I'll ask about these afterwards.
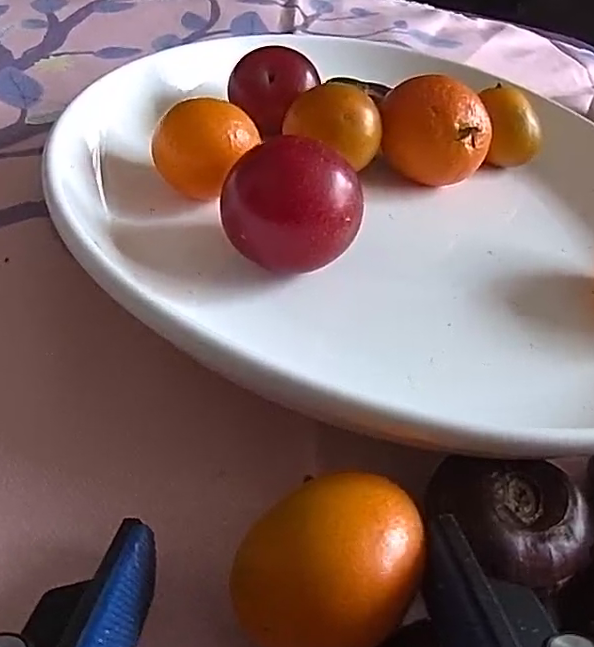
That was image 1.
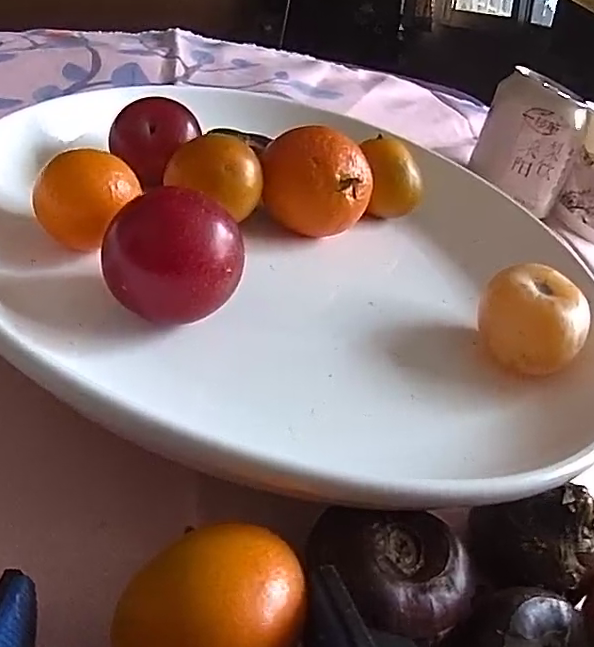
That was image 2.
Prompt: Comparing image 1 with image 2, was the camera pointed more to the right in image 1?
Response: no

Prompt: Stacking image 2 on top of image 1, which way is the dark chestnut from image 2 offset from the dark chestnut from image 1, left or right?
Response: left

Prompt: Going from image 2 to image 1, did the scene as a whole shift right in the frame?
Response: yes

